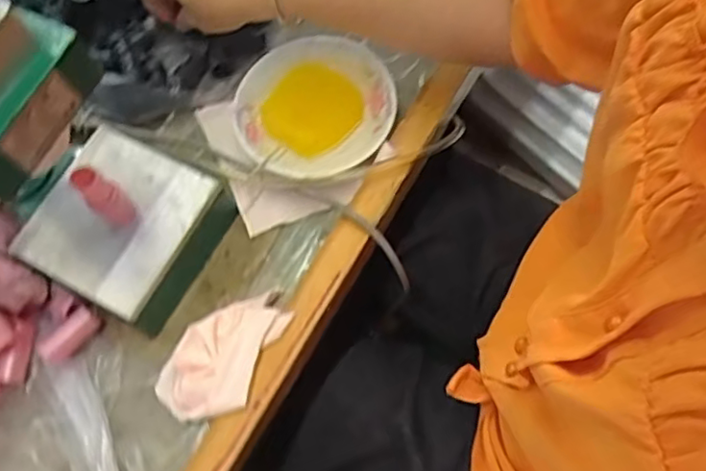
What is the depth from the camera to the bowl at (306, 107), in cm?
54.1
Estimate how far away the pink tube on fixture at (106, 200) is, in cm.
46.7
